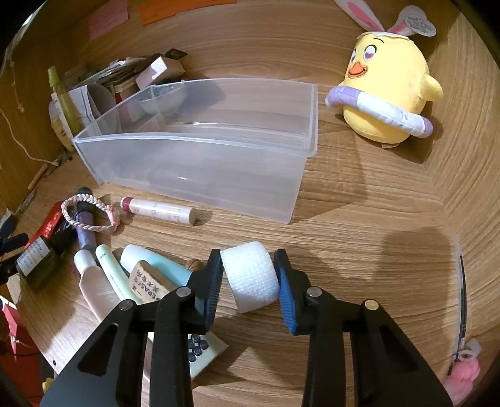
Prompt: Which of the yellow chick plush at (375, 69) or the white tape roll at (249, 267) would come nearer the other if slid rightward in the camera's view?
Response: The white tape roll

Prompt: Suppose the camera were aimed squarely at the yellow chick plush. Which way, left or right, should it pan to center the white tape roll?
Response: Left

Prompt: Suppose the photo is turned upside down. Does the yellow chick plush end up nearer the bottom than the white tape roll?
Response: Yes

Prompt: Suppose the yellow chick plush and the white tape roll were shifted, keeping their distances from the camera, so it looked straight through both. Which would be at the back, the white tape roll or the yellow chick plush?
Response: The yellow chick plush

